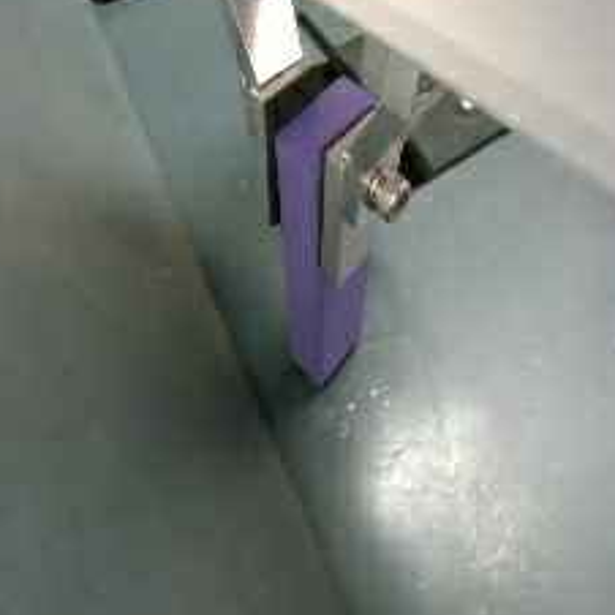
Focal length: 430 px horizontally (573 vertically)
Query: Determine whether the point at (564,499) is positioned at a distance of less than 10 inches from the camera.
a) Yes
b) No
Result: a)
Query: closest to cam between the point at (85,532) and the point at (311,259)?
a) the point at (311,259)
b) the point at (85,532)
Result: b)
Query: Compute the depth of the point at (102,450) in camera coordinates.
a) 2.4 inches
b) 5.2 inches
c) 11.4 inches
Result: b)
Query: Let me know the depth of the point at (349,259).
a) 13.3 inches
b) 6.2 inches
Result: b)
